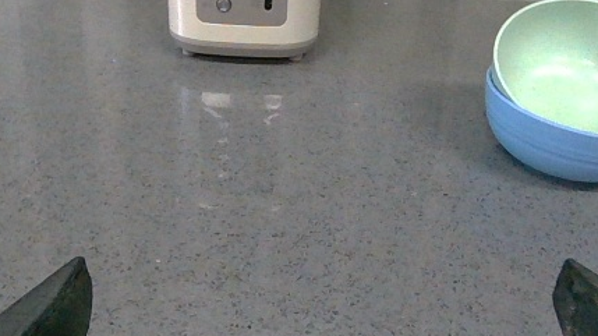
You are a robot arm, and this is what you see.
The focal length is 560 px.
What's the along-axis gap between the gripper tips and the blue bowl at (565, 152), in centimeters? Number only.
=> 24
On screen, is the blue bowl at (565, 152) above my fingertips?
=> yes
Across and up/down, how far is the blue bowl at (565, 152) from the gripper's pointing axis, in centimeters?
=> right 19; down 11
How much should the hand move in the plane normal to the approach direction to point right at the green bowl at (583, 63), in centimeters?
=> right 25; down 8
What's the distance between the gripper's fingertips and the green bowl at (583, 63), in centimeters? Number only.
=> 43
